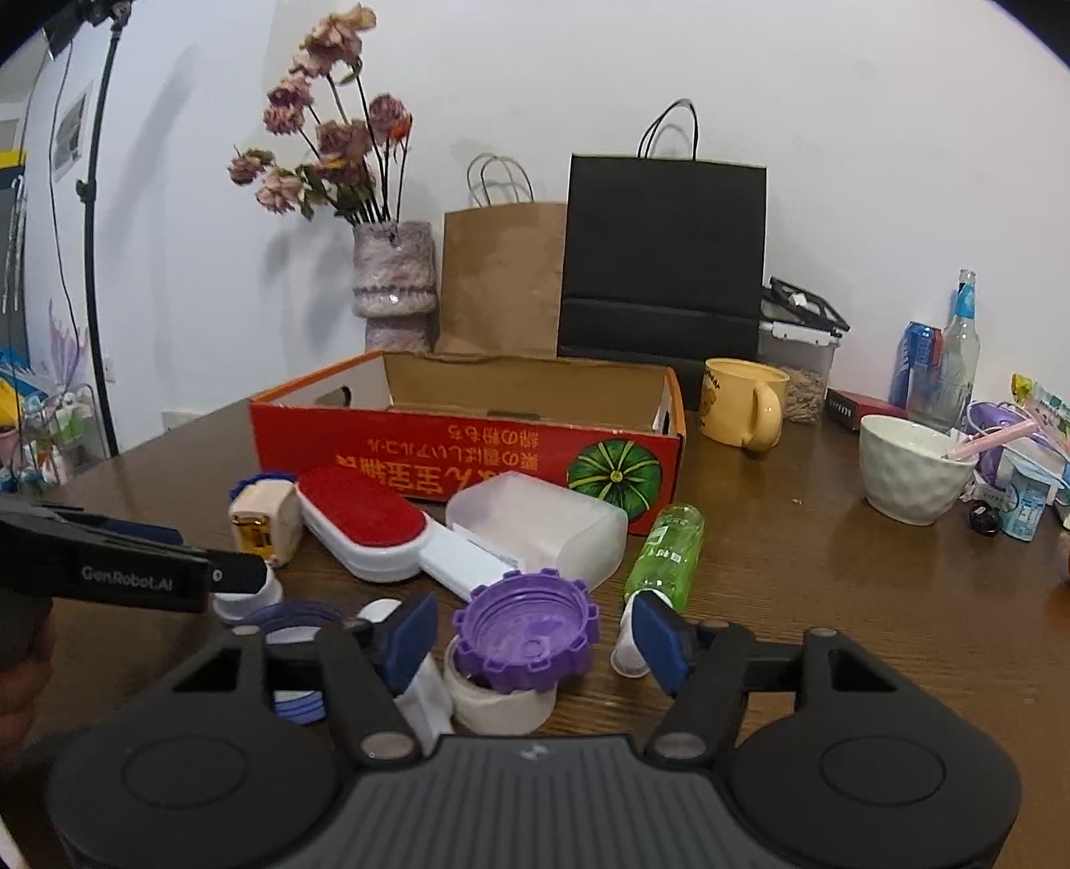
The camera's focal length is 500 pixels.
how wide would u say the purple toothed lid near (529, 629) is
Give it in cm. About 5.2 cm.
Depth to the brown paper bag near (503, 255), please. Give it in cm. About 65.9 cm.
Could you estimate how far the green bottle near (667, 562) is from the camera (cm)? About 24.2 cm.
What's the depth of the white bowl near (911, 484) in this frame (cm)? About 31.4 cm.
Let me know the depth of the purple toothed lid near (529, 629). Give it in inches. About 7.0 in.
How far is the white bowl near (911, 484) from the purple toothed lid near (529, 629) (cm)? About 33.4 cm.
